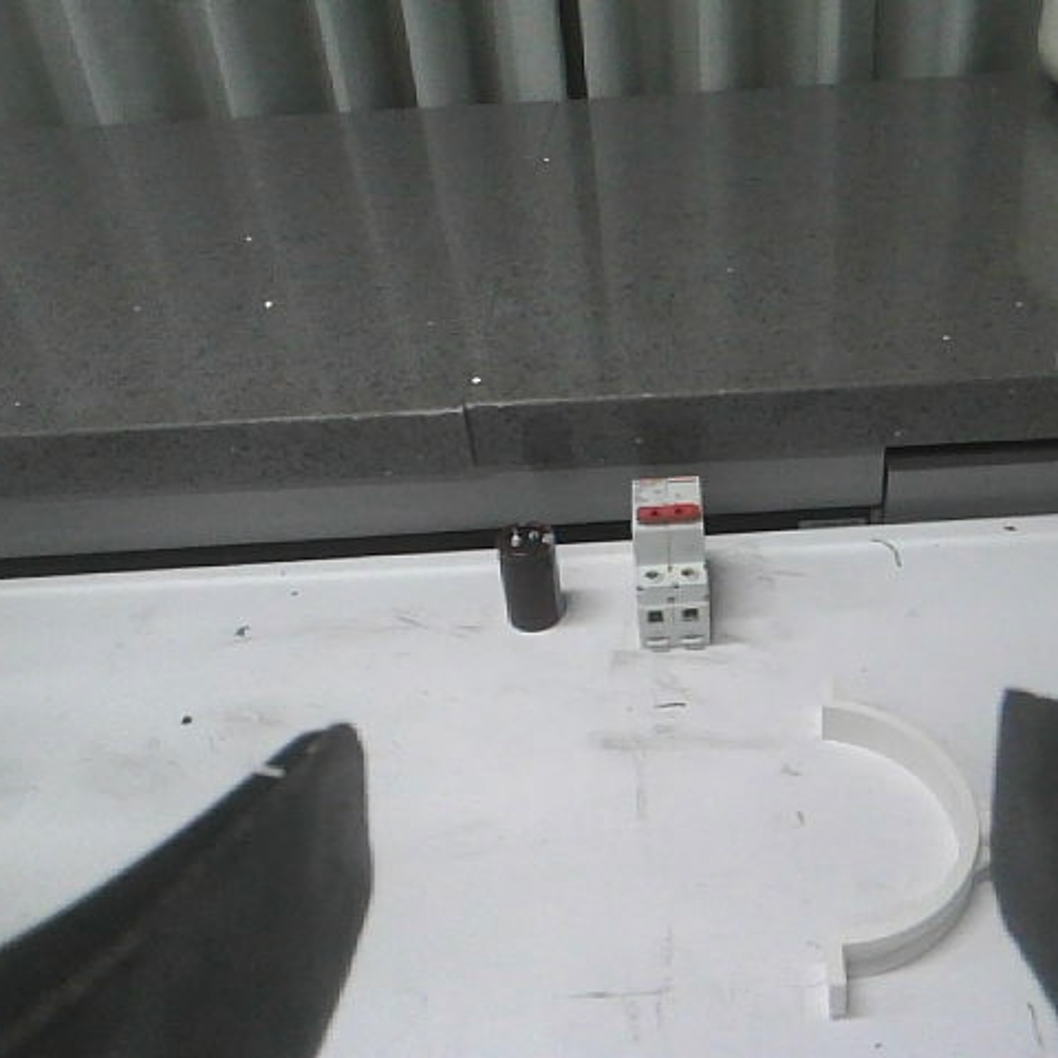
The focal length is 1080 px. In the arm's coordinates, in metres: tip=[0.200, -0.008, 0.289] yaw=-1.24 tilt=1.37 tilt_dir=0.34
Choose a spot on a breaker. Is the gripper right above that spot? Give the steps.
Breaker: pixel (666, 505)
Going straight down, the gripper lands: below the picture
Offset right in the picture ≈ -0.019 m
Offset up in the picture ≈ 0.363 m
Picture right, in the arm's axes = (cos(yaw), sin(yaw)) = (cos(-1.24), sin(-1.24)) = (0.325, -0.946)
Picture up, in the arm's axes = (-sin(yaw), cos(yaw)) = (0.946, 0.325)
Move = offset right × picture right + offset up × picture up = -0.019 × (0.325, -0.946) + 0.363 × (0.946, 0.325) = (0.337, 0.136) m
Goal = tip + move = (0.200, -0.008) + (0.337, 0.136) = (0.537, 0.128) m
Distance to move = √(0.337² + 0.136²) = 0.363 m
Lined up (within 0.02 m)? 0.363 ≥ 0.02, so no
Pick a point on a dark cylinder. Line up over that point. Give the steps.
Dark cylinder: pixel (525, 545)
Going straight down, the gripper lands: below the picture
Offset right in the picture ≈ -0.091 m
Offset up in the picture ≈ 0.364 m
Picture right, in the arm's axes = (cos(yaw), sin(yaw)) = (cos(-1.24), sin(-1.24)) = (0.325, -0.946)
Picture up, in the arm's axes = (-sin(yaw), cos(yaw)) = (0.946, 0.325)
Move = offset right × picture right + offset up × picture up = -0.091 × (0.325, -0.946) + 0.364 × (0.946, 0.325) = (0.315, 0.204) m
Goal = tip + move = (0.200, -0.008) + (0.315, 0.204) = (0.515, 0.196) m
Distance to move = √(0.315² + 0.204²) = 0.375 m
Already lined up (within 0.02 m)? 0.375 ≥ 0.02, so no
